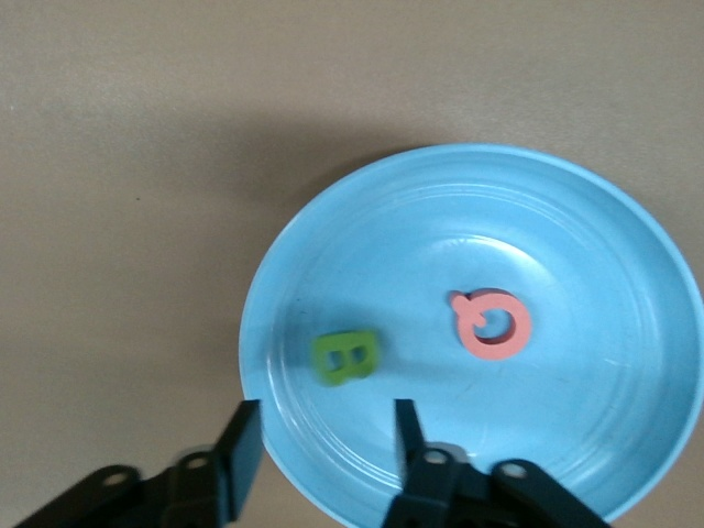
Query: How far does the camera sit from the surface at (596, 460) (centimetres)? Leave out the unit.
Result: 19.5
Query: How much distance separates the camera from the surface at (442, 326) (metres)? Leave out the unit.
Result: 0.201
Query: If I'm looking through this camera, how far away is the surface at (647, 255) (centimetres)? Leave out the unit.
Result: 16.8
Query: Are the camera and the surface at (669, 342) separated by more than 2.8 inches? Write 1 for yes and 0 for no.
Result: 1
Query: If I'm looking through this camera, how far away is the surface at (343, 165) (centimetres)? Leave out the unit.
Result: 19.3
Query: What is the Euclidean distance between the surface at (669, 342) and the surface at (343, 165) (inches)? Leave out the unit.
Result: 6.2
